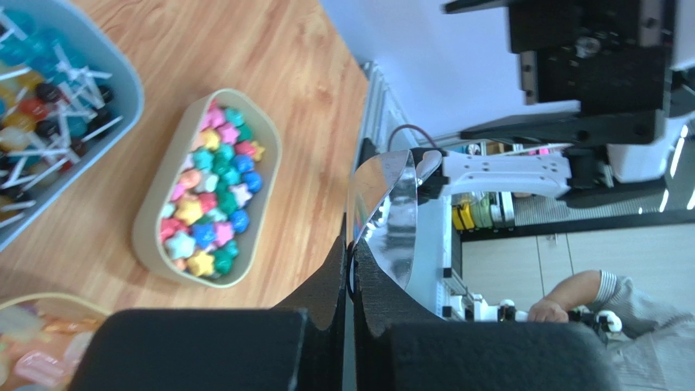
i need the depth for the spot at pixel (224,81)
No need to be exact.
16 inches

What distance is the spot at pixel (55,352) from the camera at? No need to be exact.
9 inches

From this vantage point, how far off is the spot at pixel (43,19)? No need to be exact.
9 inches

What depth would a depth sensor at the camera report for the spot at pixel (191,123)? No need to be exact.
12 inches

